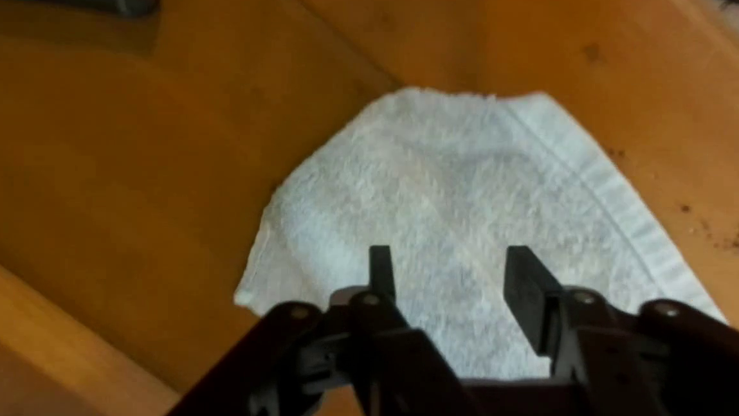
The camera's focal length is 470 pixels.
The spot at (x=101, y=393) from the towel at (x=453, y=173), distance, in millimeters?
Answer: 301 millimeters
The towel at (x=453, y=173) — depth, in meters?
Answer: 0.203 meters
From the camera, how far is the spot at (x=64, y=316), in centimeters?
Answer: 34.8 centimeters
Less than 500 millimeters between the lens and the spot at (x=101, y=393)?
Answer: Yes
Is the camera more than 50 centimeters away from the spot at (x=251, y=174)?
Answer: No
